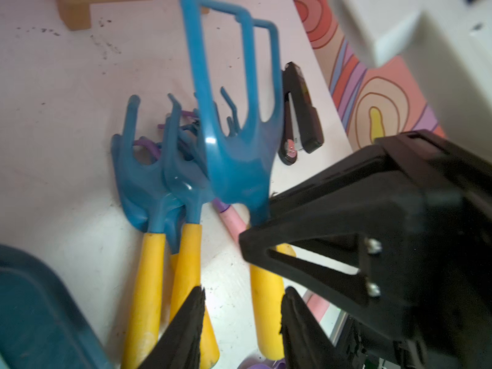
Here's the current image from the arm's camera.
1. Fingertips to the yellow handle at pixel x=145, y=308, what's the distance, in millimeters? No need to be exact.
105mm
